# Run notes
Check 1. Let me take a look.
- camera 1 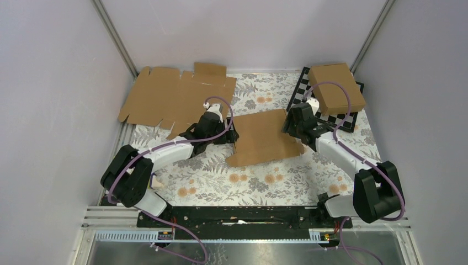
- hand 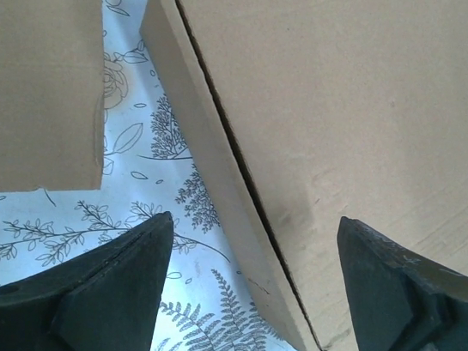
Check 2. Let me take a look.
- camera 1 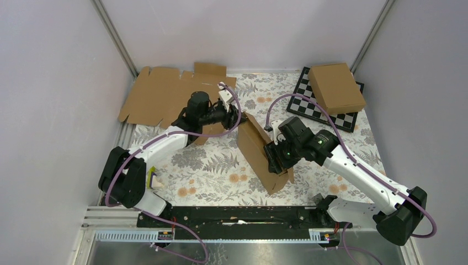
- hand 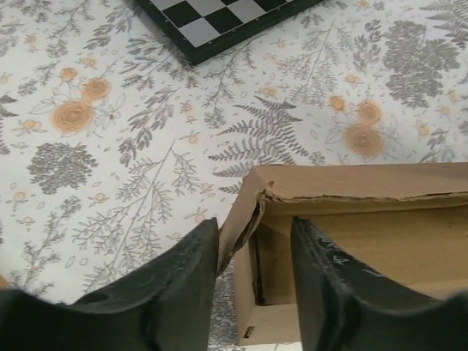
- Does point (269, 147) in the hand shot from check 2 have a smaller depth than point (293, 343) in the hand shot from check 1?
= nope
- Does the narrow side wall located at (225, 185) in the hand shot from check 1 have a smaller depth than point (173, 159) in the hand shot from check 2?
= yep
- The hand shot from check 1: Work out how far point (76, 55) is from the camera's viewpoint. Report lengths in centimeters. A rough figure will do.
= 18
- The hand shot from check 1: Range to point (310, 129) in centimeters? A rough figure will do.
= 17
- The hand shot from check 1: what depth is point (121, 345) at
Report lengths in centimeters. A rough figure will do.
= 10
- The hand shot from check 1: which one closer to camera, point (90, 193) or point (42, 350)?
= point (42, 350)
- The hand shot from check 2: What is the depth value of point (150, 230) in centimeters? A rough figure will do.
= 35
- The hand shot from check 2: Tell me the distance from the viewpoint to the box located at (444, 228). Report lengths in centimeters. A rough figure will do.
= 16
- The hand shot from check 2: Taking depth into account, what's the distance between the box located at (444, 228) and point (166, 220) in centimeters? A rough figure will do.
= 25
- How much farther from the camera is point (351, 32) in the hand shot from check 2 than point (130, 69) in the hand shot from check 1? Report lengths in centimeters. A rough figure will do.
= 28
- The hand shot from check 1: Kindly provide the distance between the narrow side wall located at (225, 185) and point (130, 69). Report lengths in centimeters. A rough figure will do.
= 8
